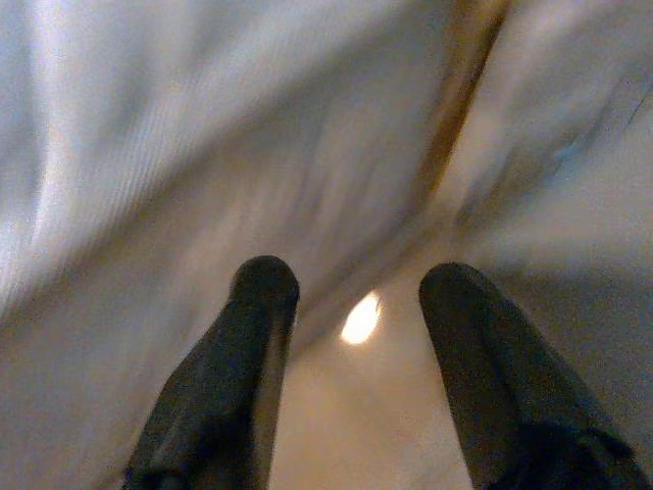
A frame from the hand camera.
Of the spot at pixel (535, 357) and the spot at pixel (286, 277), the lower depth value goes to the spot at pixel (535, 357).
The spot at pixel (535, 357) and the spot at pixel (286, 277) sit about 5 centimetres from each other.
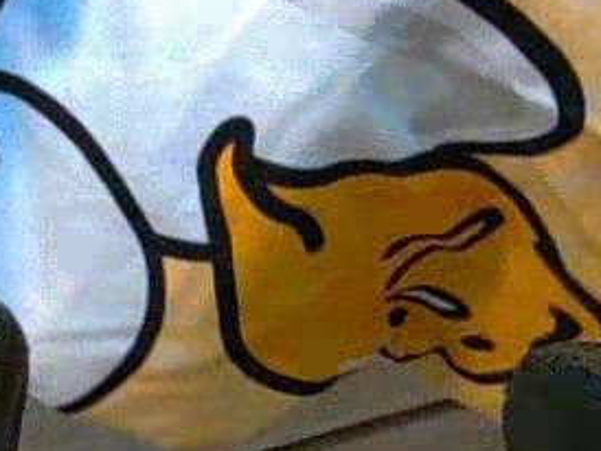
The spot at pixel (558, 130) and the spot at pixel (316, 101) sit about 6 centimetres from each other.
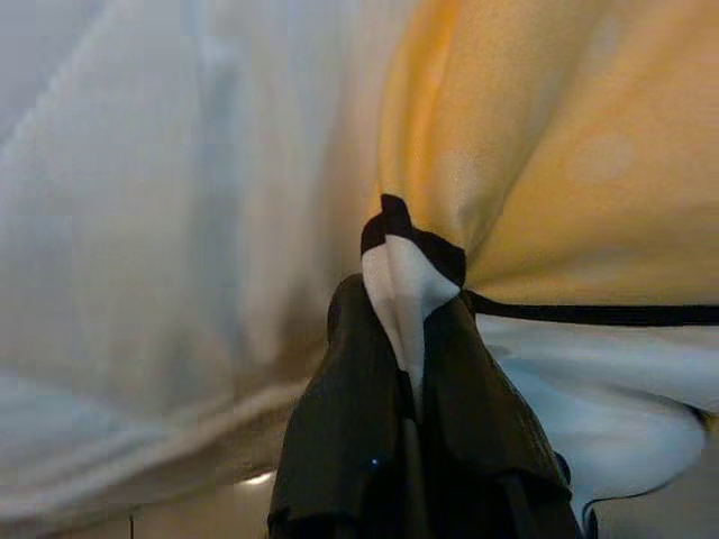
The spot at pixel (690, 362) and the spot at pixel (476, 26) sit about 8 centimetres from each other.
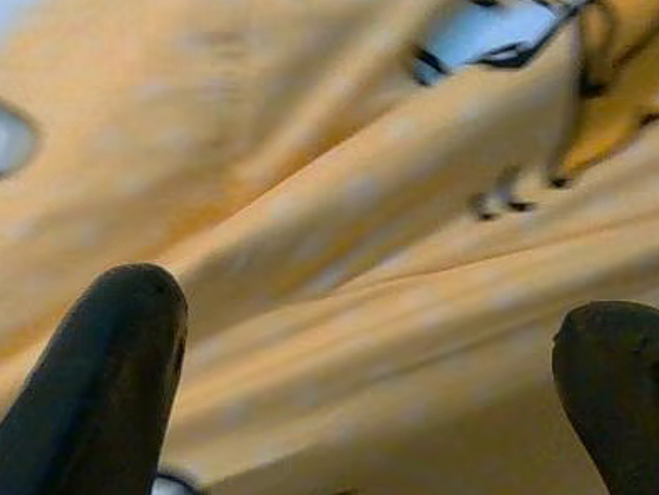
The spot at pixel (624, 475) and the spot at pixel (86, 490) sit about 7 centimetres from each other.
